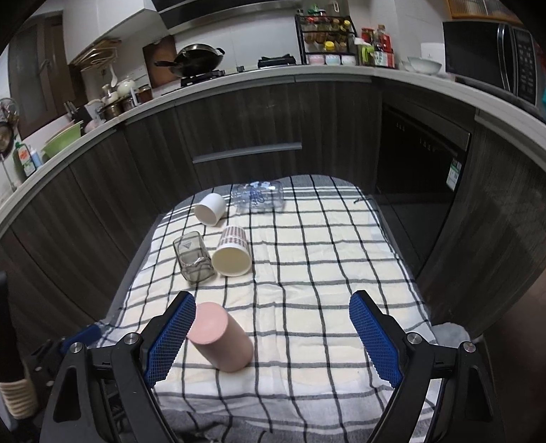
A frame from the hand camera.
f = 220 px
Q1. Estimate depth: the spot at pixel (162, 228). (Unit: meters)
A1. 0.568

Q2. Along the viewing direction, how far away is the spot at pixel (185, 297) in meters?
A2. 0.101

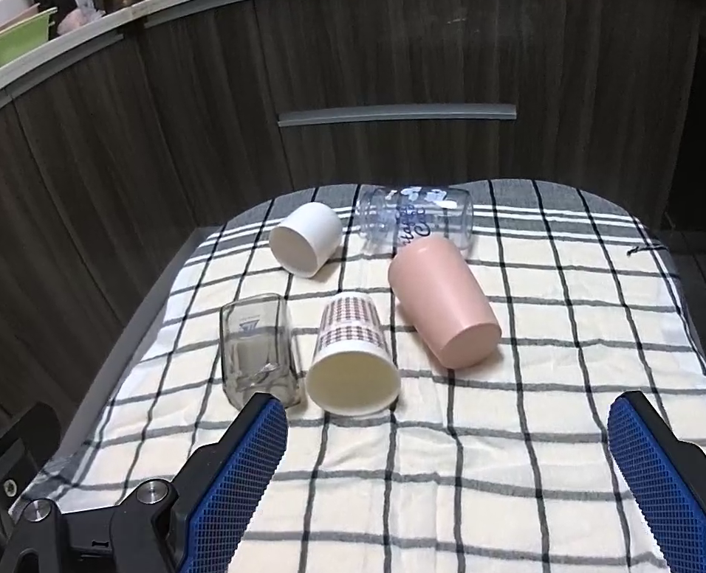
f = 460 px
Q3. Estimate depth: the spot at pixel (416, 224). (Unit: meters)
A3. 0.473

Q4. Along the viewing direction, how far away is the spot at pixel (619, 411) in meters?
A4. 0.095

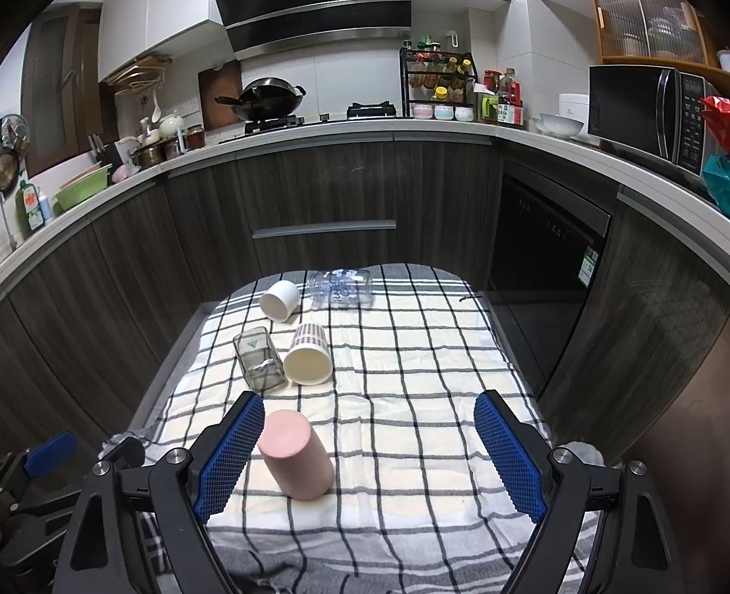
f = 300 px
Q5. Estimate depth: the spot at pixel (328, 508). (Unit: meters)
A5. 0.282

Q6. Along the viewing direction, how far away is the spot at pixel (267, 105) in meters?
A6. 1.030

